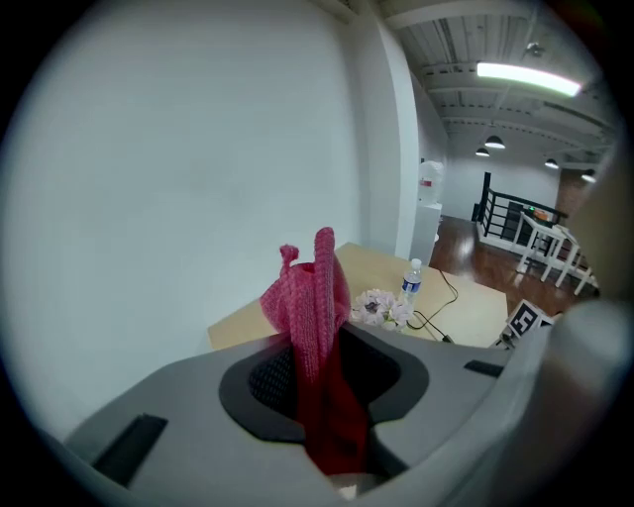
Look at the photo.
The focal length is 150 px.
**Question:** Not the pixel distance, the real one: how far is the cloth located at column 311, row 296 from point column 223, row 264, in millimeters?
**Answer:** 614 millimeters

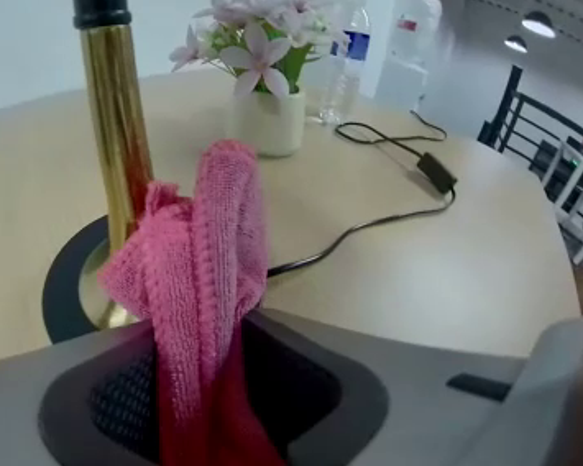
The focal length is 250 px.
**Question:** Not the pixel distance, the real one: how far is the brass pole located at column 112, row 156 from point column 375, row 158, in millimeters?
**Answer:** 368 millimeters

